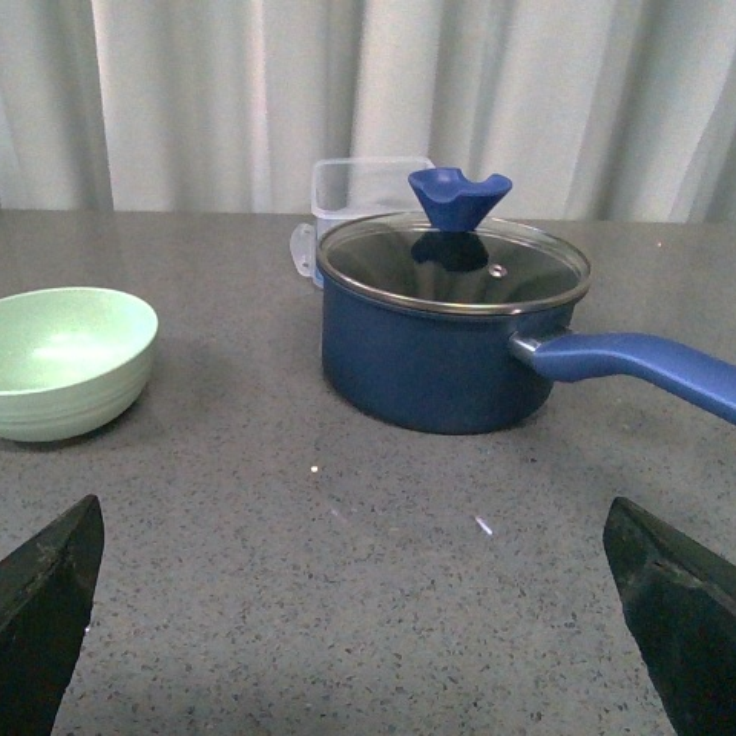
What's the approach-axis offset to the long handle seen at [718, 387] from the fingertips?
In the gripper's forward direction, the gap from the tips to the long handle seen at [718, 387] measures 13.8 cm.

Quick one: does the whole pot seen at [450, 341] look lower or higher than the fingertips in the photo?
The whole pot seen at [450, 341] is higher in the photo.

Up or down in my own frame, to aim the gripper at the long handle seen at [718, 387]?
For pointing at the long handle seen at [718, 387], the required vertical shift in the end effector's frame is down.

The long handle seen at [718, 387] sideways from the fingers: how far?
The side-to-side move that centers the gripper on the long handle seen at [718, 387] is 16.7 cm right.

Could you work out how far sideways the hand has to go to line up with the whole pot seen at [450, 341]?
Lining my fingers up with the whole pot seen at [450, 341] takes a sideways move of 7.9 cm right.

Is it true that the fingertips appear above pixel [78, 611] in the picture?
Yes.

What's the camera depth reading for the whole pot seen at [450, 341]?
Along the camera's viewing axis, the whole pot seen at [450, 341] is 33.9 cm out.

